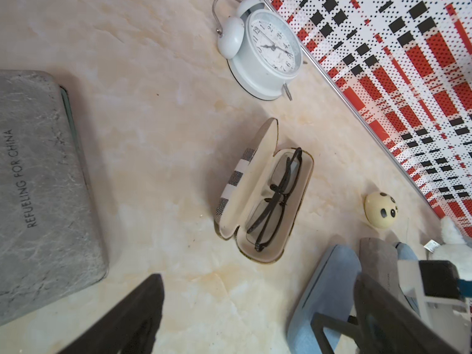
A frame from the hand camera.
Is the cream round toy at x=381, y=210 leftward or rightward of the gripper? right
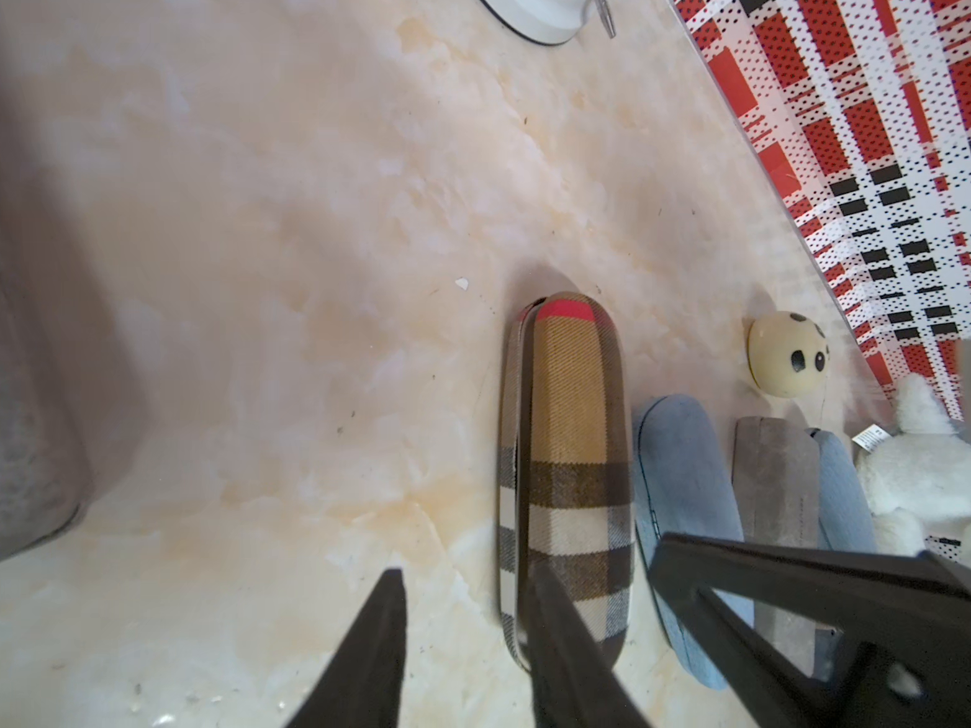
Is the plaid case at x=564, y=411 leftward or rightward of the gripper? right
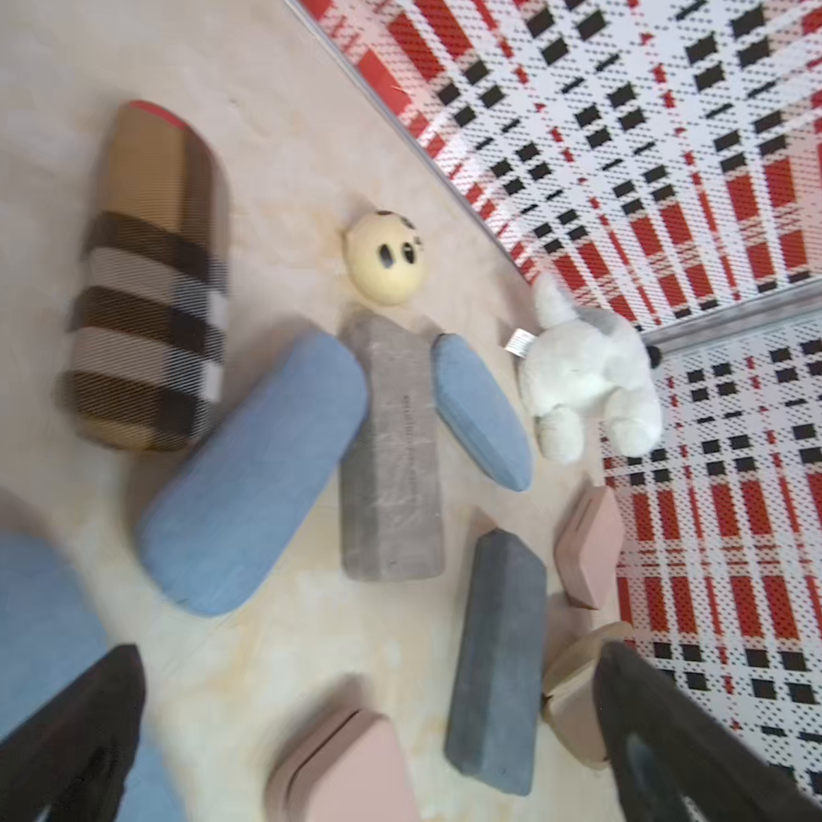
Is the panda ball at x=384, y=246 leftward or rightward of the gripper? right
